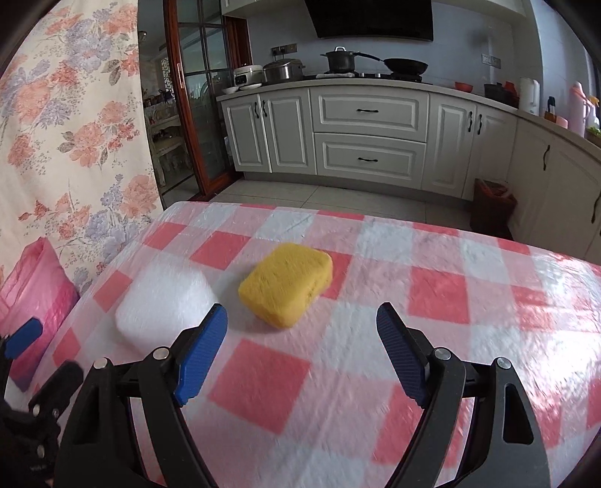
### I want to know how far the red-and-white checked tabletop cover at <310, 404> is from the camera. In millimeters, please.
Roughly 122 millimeters from the viewpoint.

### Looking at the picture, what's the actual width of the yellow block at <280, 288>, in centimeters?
It's about 6.8 centimeters across.

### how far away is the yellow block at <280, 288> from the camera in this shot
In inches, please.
Estimated at 6.2 inches.

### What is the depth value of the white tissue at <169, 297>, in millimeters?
It's 136 millimeters away.

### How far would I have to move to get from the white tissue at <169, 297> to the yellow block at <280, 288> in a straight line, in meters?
About 0.078 meters apart.

